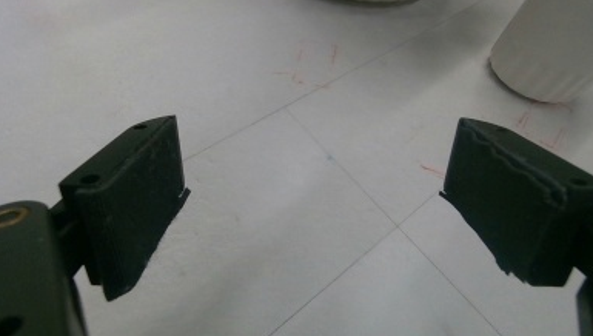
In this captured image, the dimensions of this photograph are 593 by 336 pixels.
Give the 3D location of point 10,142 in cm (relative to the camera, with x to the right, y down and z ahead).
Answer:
(-14.3, -1.3, 16.2)

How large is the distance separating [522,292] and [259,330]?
4.71 inches

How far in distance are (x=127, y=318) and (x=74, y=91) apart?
130 millimetres

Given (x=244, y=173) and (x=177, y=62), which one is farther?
(x=177, y=62)

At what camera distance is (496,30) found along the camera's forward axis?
0.846 ft

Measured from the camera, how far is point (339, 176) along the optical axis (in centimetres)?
17.5

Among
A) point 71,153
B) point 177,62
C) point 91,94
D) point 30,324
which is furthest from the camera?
point 177,62

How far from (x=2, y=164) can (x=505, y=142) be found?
0.674ft

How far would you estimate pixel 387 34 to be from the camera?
24.1cm

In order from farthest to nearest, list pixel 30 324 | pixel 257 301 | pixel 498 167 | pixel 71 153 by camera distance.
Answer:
pixel 71 153
pixel 257 301
pixel 498 167
pixel 30 324

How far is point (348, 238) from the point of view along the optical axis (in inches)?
6.20

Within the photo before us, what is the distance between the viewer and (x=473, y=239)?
0.537 feet

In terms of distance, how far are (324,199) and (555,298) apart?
113 millimetres

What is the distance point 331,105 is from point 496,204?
0.132 m

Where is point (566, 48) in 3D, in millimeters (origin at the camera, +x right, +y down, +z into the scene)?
(149, -66, 185)

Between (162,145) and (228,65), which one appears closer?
(162,145)

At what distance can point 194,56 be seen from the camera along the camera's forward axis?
21.0cm

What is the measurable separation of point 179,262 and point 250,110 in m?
0.092

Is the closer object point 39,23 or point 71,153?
point 71,153

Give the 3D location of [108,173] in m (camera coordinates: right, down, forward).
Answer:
(-0.039, 0.001, 0.068)

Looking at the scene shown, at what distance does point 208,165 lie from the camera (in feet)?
0.556

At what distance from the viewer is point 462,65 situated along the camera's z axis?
0.764 feet

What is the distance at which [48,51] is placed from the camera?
19.8cm
